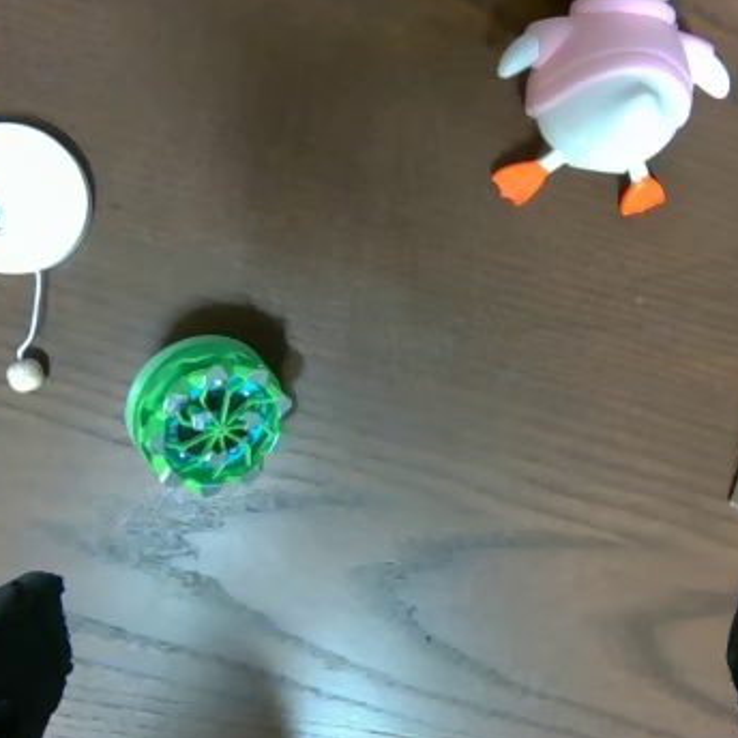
[request] how far left right up down to get on the pink-and-white toy near <614, 63>
Answer in centimetres. Count left and up as positive.
[reply] -7.0, 6.2
[request] In order to align with the green toy near <209, 404>, should the arm translate left or right?
[reply] left
[request] Along the gripper's pointing direction, how far is the fingertip plane from the green toy near <209, 404>, in centimetres?
[reply] 12.9
[request] How far to go forward till I'm level with the pink-and-white toy near <614, 63>, in centimetres?
[reply] 16.4
